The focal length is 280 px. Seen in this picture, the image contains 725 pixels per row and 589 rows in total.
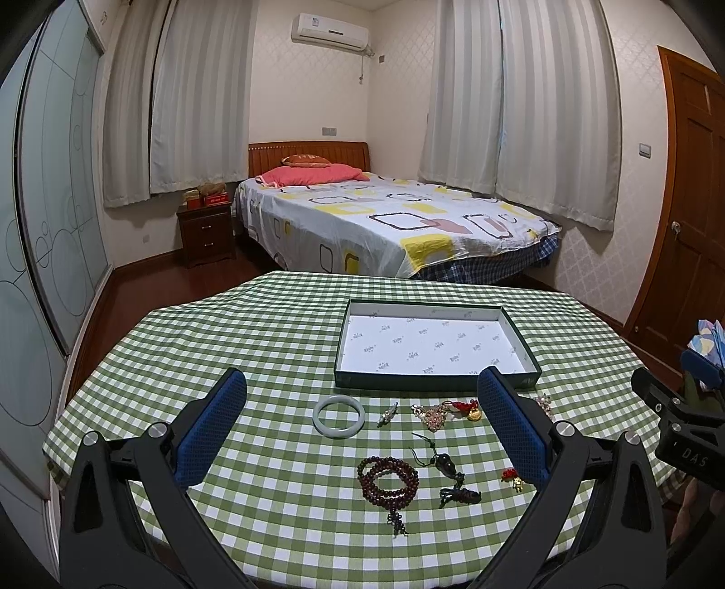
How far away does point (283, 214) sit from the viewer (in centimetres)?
142.1

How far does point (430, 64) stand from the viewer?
189.4 cm

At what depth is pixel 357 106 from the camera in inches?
104.75

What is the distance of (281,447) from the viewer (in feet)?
0.98

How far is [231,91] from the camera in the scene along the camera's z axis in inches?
69.03

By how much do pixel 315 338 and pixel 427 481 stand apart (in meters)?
0.32

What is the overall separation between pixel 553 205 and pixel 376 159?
79.20 inches

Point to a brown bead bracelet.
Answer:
(388,473)

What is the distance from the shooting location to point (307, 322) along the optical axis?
1.799 feet

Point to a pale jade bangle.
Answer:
(338, 416)

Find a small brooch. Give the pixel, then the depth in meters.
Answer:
[388,414], 0.345 meters

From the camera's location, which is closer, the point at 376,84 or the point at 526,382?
the point at 526,382

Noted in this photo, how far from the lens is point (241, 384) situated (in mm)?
105

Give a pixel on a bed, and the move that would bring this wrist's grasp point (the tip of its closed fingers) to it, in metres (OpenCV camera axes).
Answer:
(389, 227), offset (0.090, -0.255, 0.795)

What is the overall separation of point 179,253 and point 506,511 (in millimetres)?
2719

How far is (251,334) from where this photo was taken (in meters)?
0.50

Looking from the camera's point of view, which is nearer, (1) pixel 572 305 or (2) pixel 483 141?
(1) pixel 572 305

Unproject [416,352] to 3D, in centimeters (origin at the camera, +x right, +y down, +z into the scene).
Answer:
(9.3, 10.4, 47.2)

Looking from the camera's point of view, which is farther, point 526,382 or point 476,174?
point 476,174

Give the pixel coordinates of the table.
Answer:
[253,344]

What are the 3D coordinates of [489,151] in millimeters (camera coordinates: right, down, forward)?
(922, -1028, 1704)

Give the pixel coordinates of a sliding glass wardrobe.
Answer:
(50, 218)

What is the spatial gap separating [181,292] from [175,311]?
135.0 centimetres
